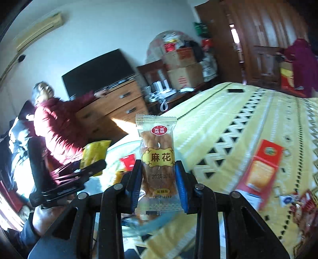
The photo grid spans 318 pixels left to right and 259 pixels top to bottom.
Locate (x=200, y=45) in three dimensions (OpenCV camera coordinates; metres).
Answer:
(0.843, -1.765, 1.902)

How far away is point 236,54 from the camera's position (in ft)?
4.929

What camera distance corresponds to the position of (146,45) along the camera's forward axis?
1.450 meters

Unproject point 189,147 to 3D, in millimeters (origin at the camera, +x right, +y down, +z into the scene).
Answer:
(136, 64, 519)

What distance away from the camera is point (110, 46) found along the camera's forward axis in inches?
48.03

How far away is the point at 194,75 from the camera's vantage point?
1.510m

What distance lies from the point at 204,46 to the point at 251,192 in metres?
2.408

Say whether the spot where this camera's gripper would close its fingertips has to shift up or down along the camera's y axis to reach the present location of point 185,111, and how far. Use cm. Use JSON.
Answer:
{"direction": "up", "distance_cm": 17.1}

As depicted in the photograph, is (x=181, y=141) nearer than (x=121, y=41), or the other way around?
(x=181, y=141)

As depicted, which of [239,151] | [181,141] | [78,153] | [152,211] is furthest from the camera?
[78,153]

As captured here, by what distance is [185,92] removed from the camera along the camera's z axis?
1497 millimetres

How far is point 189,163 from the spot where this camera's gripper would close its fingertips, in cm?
34.9

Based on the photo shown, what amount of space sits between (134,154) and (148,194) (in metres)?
0.369

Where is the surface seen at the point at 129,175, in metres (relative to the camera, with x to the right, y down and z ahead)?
(-0.024, 0.036, 0.095)

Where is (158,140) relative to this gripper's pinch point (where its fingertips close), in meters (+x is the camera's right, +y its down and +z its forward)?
(-0.001, -0.028, -0.005)

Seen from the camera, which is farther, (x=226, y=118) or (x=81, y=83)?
(x=81, y=83)

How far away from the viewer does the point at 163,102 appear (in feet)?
4.531

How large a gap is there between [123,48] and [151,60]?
1.450ft

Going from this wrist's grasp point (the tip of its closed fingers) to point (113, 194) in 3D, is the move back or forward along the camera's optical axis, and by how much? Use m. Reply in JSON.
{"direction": "back", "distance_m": 0.061}

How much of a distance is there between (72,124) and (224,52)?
2.629m

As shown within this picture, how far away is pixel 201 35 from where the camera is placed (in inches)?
70.74

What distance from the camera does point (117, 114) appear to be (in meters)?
1.163

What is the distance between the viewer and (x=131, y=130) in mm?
1301

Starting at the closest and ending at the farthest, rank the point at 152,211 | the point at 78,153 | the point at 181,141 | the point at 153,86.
1. the point at 152,211
2. the point at 181,141
3. the point at 78,153
4. the point at 153,86

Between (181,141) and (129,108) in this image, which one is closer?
(181,141)

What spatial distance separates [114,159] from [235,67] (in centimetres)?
238.6

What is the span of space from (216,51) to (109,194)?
2.798m
